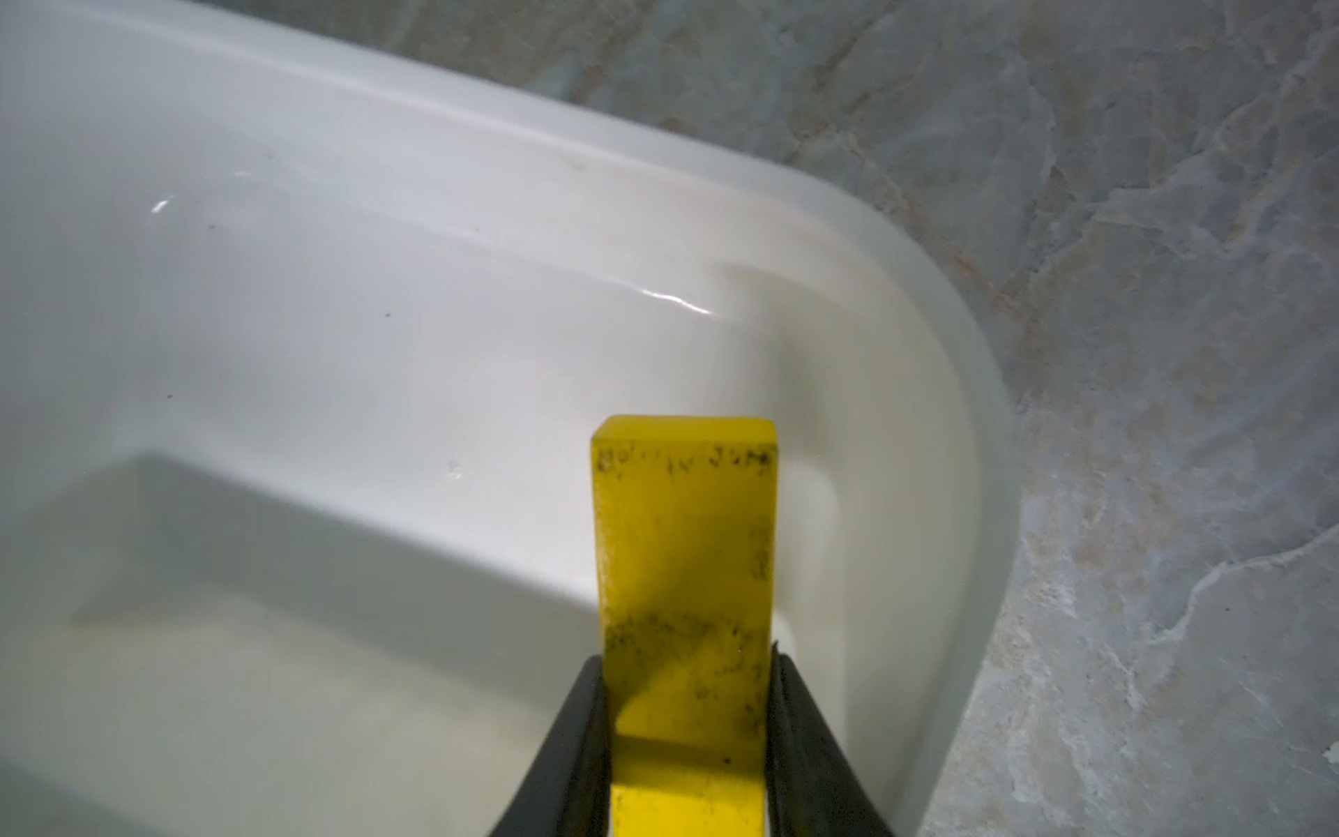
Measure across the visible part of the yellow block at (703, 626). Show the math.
True size ≈ 2.7 cm
Edges: (602, 626), (769, 626)
Size in the image = 769 − 602 = 167 px
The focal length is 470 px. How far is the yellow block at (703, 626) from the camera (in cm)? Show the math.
Depth = focal length × true size / size in the image = 470 × 2.7 / 167 = 7.6 cm
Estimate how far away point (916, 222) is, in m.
0.130
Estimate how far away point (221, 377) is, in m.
0.148
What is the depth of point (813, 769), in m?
0.066
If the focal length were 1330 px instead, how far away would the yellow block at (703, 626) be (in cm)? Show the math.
Depth = focal length × true size / size in the image = 1330 × 2.7 / 167 = 21.5 cm
